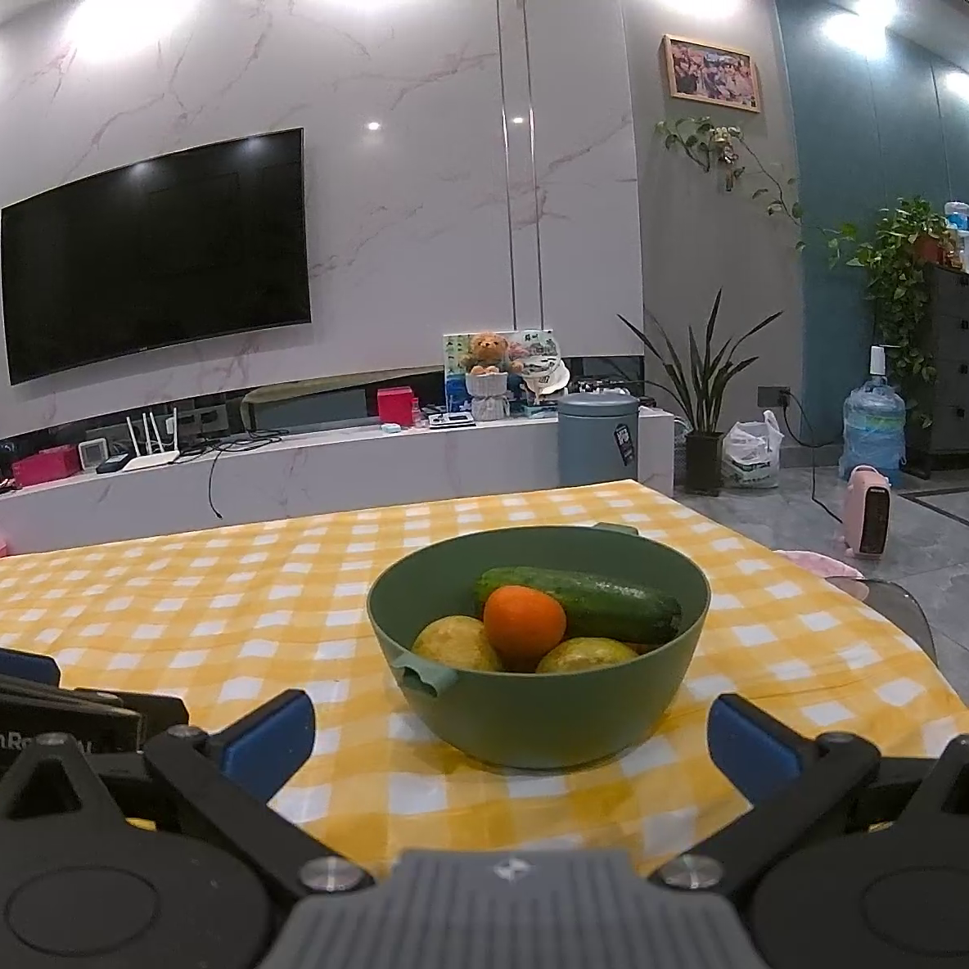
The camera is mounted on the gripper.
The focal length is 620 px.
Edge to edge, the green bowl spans 15.6 cm.
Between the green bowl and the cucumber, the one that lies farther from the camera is the cucumber.
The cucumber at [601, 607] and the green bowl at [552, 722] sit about 7.8 cm from each other.
